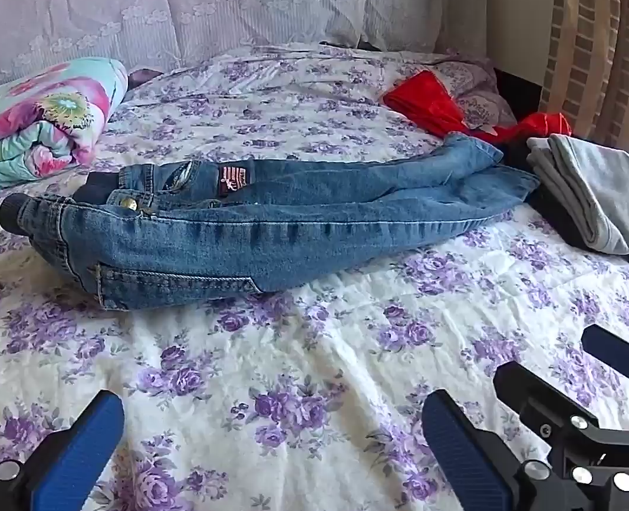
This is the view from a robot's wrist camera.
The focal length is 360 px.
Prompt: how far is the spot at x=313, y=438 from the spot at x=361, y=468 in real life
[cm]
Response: 3.1 centimetres

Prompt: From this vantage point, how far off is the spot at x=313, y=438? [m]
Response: 0.181 metres

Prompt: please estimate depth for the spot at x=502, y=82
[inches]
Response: 36.1 inches

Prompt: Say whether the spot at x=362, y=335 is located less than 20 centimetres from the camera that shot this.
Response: no

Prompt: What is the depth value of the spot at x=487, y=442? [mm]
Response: 71 millimetres

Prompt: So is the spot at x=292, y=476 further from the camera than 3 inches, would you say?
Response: yes

